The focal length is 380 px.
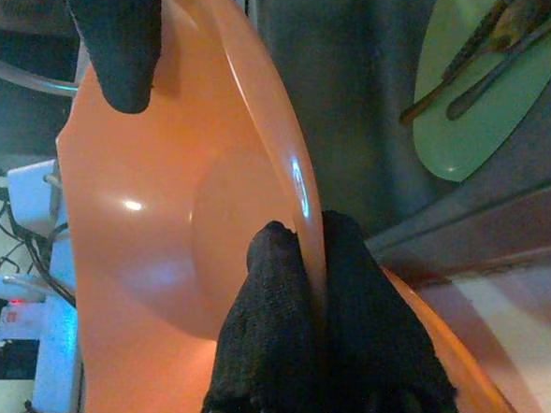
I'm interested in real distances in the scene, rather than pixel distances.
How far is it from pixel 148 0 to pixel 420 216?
0.13 m

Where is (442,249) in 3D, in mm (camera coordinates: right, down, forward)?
(64, 16, 143)

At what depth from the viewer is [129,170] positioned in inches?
8.26

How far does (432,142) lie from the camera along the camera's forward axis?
40.4 cm

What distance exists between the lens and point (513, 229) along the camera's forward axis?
111 mm

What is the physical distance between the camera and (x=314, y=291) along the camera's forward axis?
0.07m

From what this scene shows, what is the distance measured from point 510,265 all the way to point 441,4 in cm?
38.2

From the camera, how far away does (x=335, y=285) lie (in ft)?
0.22

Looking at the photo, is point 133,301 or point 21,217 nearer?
point 133,301

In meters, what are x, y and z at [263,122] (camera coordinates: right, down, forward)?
(-0.002, -0.017, 0.075)

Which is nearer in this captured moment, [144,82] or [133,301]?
[144,82]

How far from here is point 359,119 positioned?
1.544 ft

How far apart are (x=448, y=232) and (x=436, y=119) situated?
303 millimetres

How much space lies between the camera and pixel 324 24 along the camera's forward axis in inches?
19.73

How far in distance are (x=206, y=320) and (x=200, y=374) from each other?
28 mm

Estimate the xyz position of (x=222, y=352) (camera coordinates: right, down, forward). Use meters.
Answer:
(-0.009, 0.024, 0.062)

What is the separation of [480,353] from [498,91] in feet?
0.92

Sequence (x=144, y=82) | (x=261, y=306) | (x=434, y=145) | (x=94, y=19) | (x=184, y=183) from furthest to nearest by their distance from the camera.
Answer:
(x=434, y=145), (x=184, y=183), (x=144, y=82), (x=94, y=19), (x=261, y=306)

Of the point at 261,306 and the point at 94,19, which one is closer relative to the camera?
the point at 261,306

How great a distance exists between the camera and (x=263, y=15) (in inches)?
20.12

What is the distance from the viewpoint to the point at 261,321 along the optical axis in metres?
0.06

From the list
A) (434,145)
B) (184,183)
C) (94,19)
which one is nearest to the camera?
(94,19)

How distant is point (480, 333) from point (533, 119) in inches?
2.87
